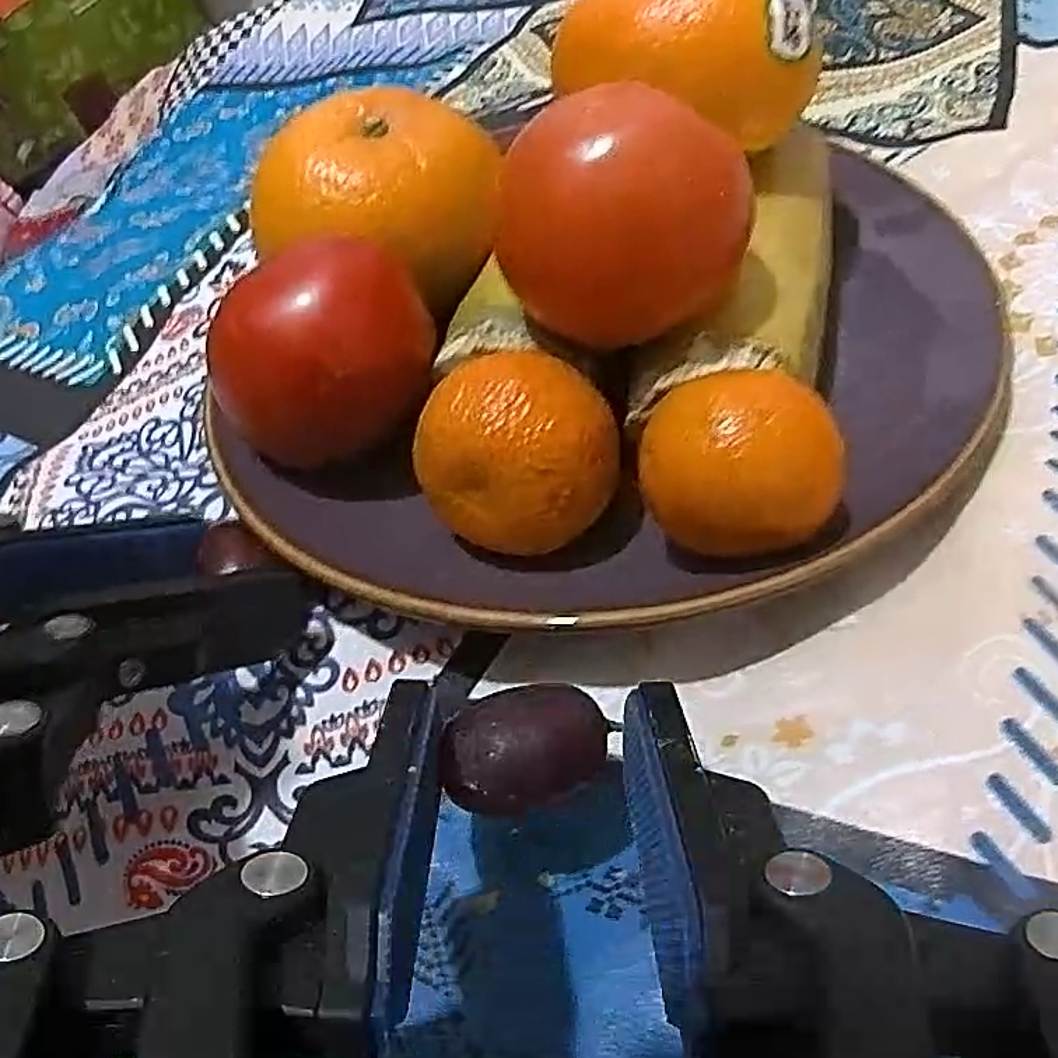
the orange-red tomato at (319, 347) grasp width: 47 millimeters
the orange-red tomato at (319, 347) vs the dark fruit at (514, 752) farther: the orange-red tomato
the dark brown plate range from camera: 177 millimeters
